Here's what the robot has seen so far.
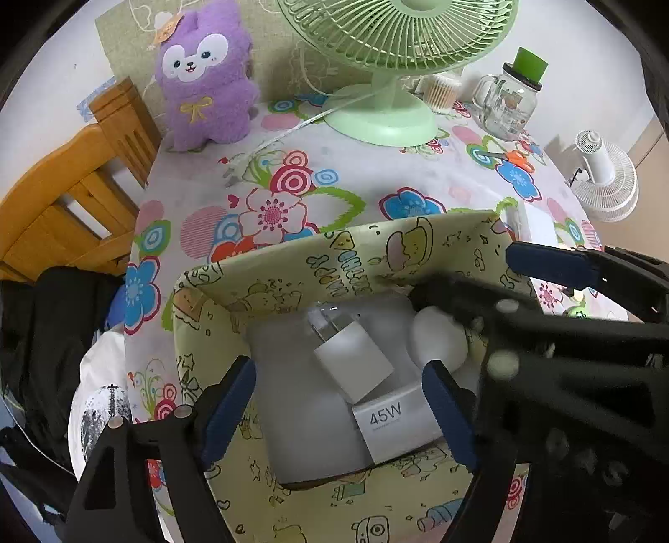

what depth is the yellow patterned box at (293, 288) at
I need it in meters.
0.151m or so.
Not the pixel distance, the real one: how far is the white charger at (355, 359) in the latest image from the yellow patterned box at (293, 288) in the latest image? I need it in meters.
It's about 0.063m.
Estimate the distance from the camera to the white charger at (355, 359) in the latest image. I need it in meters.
The camera is 0.168m from the white charger at (355, 359) in the latest image.
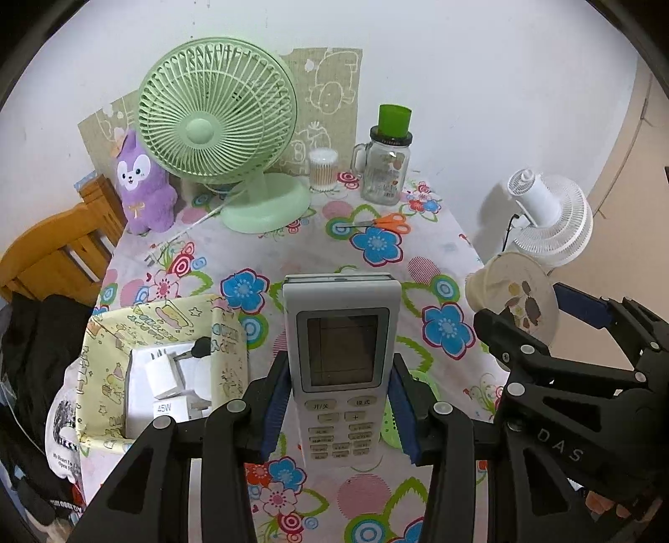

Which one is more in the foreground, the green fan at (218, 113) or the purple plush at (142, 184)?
Should be the green fan.
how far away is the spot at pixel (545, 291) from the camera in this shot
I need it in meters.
The depth is 0.137m.
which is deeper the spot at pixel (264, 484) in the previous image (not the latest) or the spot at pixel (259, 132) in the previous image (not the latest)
The spot at pixel (259, 132) in the previous image (not the latest) is further.
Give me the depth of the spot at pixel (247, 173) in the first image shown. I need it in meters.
It's roughly 0.265m from the lens.
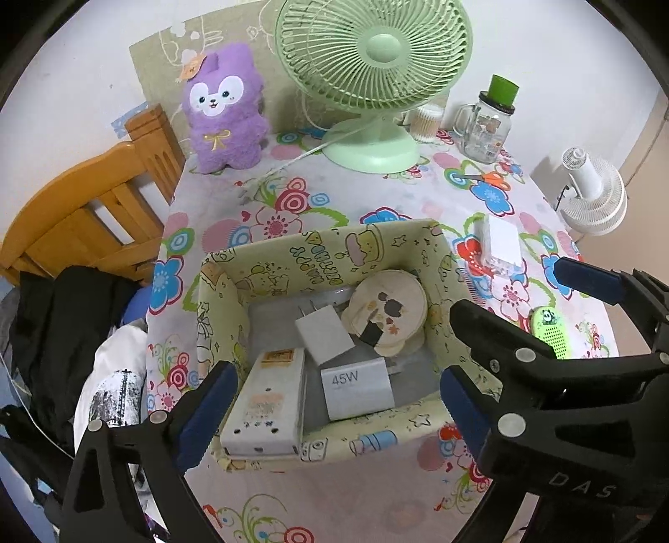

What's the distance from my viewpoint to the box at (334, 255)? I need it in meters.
Around 0.213m.
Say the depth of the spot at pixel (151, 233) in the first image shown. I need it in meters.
0.236m, roughly.
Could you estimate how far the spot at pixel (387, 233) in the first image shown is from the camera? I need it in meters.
0.129m or so.
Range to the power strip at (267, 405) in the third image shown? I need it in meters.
I'd say 0.147m.
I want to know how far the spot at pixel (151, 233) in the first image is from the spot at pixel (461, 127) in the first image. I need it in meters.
Close to 0.478m.
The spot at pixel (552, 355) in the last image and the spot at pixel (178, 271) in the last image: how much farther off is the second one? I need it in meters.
It's 0.229m deeper.
